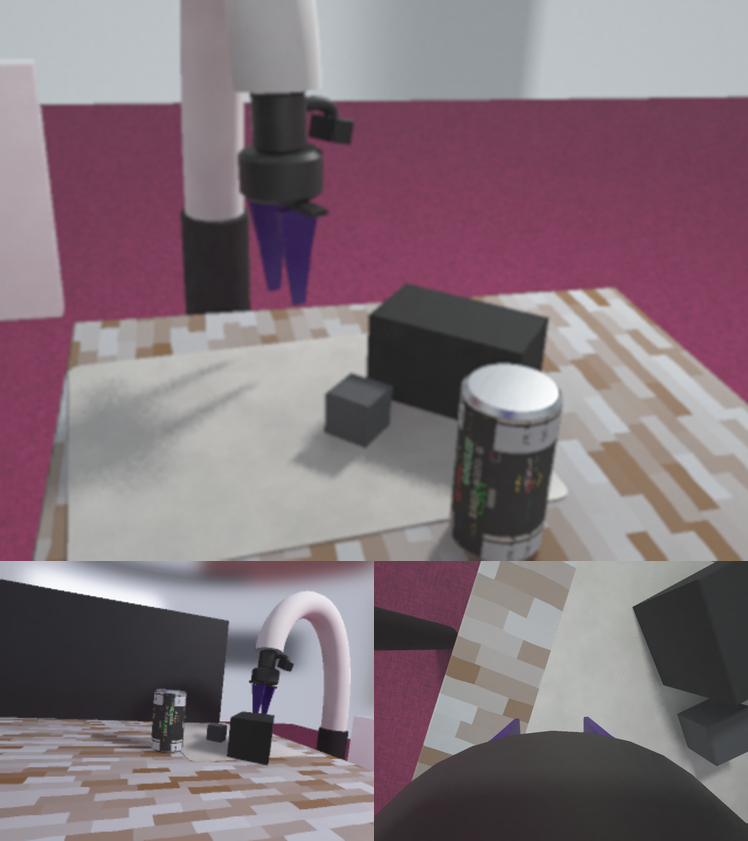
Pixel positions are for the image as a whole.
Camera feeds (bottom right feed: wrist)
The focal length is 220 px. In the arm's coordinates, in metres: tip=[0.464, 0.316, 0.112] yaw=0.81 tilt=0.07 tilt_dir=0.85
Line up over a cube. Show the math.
Cube: pixel (716, 730)
Going straight down, the gripper lands at: (547, 706)
Gap right in the picture ≈ 0.136 m
Gap up in the picture ≈ -0.017 m
Picture right, in the arm's axes = (cos(yaw), sin(yaw)) = (cos(0.81), sin(0.81)) = (0.689, 0.724)
Picture up, in the arm's axes = (-sin(yaw), cos(yaw)) = (-0.724, 0.689)
Move = gap right × picture right + gap up × picture up = 0.136 × (0.689, 0.724) + (-0.017) × (-0.724, 0.689) = (0.106, 0.087) m
Target = tip + move = (0.464, 0.316) + (0.106, 0.087) = (0.570, 0.403) m
Length of the move = √(0.106² + 0.087²) = 0.137 m
Lined up to begin with (within 0.02 m)? 0.137 ≥ 0.02, so no
